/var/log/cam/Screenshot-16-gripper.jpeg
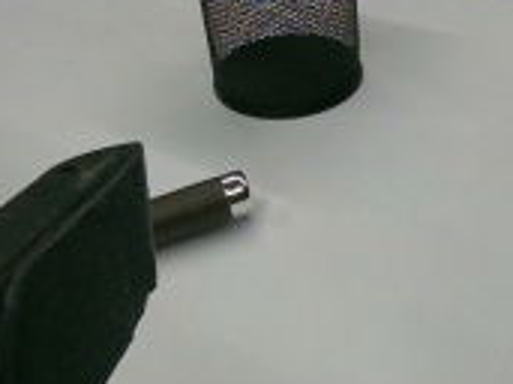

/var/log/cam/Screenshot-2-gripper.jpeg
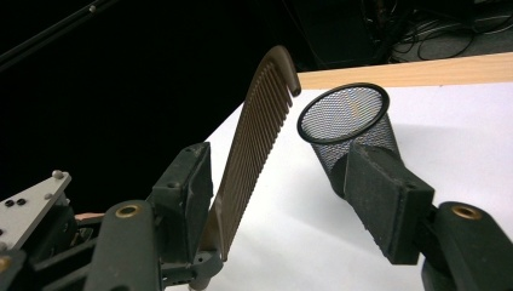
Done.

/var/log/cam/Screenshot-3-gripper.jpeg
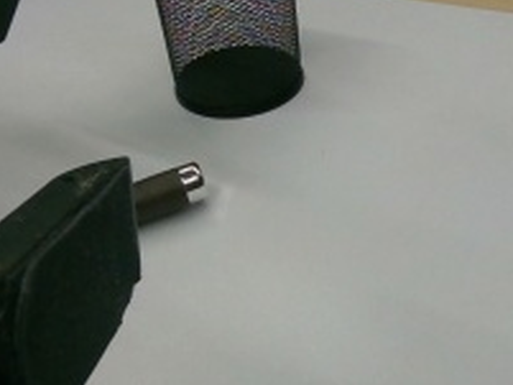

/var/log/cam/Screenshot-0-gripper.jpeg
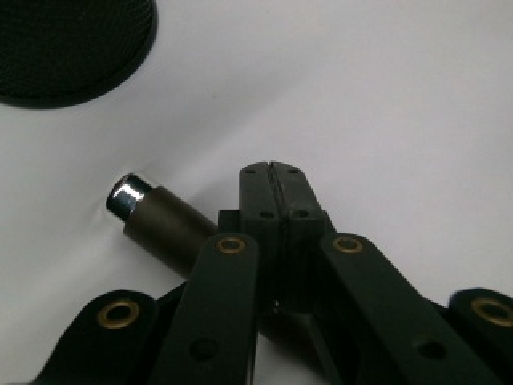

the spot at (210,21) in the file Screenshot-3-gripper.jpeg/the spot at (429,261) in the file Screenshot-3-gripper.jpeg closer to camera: The spot at (429,261) in the file Screenshot-3-gripper.jpeg.
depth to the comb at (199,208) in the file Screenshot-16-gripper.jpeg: 26.9 cm.
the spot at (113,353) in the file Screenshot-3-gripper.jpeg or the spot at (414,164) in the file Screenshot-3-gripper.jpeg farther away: The spot at (414,164) in the file Screenshot-3-gripper.jpeg.
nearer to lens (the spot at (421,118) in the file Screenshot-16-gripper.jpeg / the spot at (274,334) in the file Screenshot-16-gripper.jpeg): The spot at (274,334) in the file Screenshot-16-gripper.jpeg.
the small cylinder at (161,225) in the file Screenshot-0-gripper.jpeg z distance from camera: 10.3 cm.
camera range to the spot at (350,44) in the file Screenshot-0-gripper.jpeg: 15.5 cm.
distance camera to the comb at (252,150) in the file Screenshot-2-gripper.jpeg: 11.8 cm.
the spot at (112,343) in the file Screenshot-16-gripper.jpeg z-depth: 8.5 cm.
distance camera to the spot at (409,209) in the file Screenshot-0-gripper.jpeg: 13.2 cm.
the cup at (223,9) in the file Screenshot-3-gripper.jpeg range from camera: 28.8 cm.
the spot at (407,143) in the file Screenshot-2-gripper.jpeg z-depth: 30.9 cm.
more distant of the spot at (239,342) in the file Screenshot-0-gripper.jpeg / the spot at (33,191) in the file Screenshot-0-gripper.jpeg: The spot at (33,191) in the file Screenshot-0-gripper.jpeg.
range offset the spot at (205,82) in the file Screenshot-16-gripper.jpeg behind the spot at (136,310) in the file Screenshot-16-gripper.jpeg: 28.6 cm.
